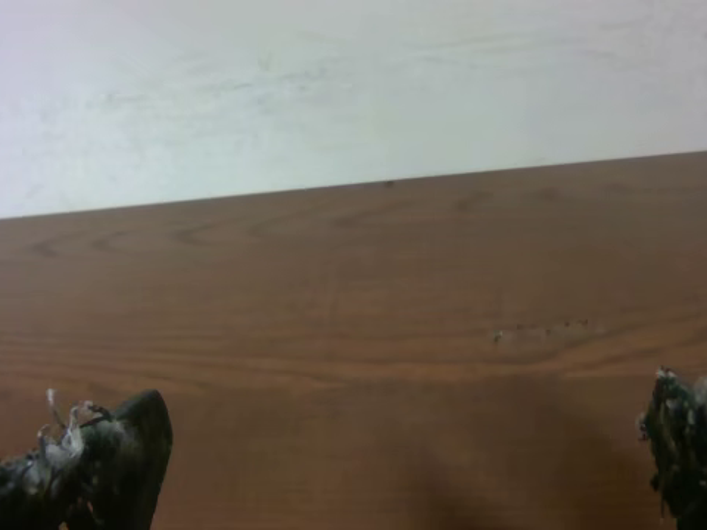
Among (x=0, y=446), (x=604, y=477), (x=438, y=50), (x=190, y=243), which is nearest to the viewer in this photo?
(x=604, y=477)

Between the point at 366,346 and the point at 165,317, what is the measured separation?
196 mm

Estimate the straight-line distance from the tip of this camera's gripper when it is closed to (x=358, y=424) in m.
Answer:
0.216

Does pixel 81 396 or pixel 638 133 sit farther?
pixel 638 133

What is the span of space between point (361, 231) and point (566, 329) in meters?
0.243

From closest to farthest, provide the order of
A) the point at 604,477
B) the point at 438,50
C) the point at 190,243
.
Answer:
the point at 604,477, the point at 438,50, the point at 190,243

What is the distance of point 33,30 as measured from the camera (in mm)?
584

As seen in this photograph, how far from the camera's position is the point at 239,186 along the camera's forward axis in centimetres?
64.2

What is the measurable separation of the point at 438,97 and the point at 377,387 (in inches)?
14.37

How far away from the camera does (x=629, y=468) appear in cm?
23.9

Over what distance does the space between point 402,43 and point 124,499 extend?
53.0 centimetres

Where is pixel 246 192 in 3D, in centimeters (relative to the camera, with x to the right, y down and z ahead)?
(-13.9, -9.6, 64.4)

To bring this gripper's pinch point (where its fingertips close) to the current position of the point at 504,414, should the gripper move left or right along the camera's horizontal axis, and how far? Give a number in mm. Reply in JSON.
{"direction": "right", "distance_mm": 84}

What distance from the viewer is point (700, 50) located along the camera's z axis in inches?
18.88

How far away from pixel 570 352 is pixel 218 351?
0.867ft

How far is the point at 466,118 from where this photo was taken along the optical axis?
552 mm

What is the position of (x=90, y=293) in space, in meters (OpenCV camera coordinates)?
(-0.262, 0.029, 0.501)

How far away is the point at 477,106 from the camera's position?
0.543m

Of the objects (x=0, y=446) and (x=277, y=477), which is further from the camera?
(x=0, y=446)

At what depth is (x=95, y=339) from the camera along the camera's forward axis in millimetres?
431

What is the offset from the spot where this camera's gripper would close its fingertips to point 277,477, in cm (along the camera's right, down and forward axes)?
(-5.1, 8.8, 18.5)

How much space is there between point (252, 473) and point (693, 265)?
0.365 m

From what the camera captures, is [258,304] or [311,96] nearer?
[258,304]

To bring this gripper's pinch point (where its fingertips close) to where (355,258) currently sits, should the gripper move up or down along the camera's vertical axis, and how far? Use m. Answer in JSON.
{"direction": "up", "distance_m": 0.041}

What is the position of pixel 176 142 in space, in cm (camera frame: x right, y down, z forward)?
(-22.3, -15.6, 62.3)

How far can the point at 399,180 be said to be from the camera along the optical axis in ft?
1.982

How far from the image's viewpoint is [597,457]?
0.249 metres
